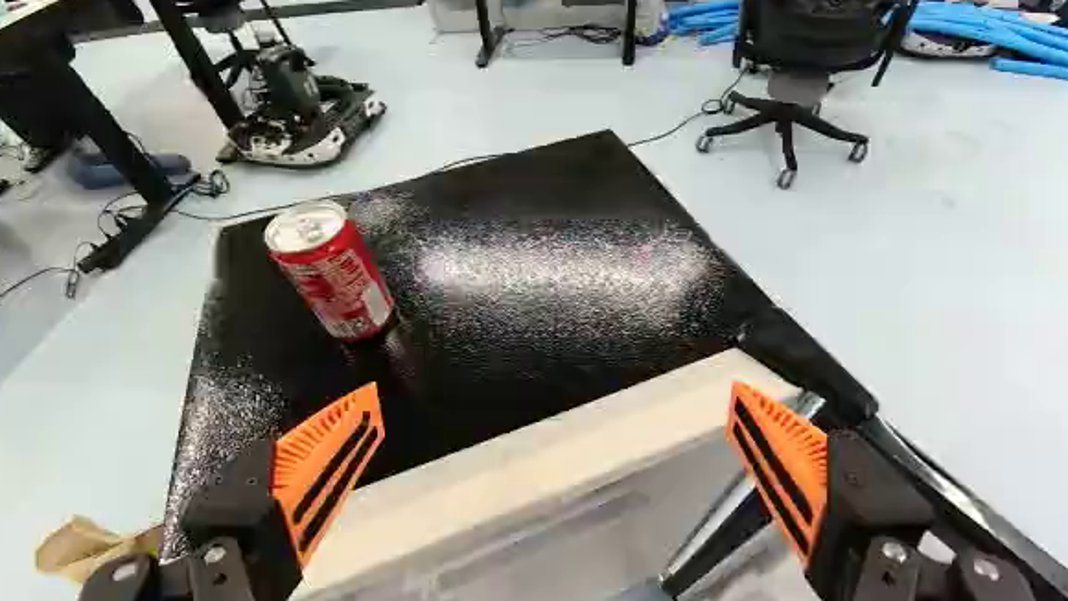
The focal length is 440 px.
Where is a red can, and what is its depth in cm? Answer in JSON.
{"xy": [317, 246], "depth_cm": 29.8}
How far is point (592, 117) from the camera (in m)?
2.20
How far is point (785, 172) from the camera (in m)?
1.73
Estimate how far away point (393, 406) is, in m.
0.33
